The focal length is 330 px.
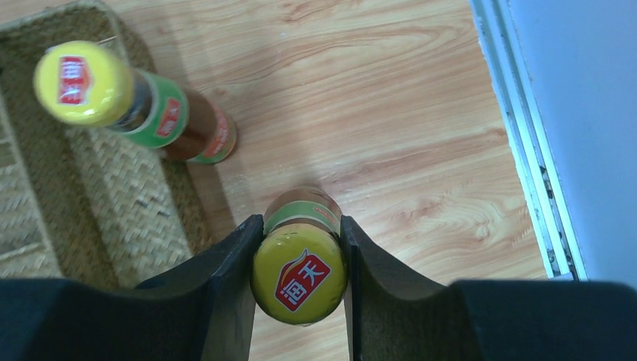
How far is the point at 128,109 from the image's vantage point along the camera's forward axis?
142 mm

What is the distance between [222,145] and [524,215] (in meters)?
0.30

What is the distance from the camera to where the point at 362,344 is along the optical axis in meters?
0.07

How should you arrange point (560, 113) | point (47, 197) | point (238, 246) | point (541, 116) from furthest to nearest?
point (541, 116) → point (560, 113) → point (47, 197) → point (238, 246)

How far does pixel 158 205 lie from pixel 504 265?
1.132 ft

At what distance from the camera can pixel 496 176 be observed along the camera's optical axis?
326mm

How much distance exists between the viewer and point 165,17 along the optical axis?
12.27 inches

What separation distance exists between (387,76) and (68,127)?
1.020 ft

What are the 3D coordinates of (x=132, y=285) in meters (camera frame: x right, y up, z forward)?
(-0.179, -0.101, 0.311)

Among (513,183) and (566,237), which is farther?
(566,237)

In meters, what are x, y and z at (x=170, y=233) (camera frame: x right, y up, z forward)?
(-0.143, -0.051, 0.313)

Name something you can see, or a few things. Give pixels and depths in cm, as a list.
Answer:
- woven tray [109,196]: 31.0 cm

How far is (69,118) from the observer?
0.417 ft

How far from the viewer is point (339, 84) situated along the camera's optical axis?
1.046 ft

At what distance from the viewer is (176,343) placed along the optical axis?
5.7cm

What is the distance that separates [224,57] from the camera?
0.31 m

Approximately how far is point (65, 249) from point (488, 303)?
1.056 feet

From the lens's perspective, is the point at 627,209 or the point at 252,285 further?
the point at 627,209
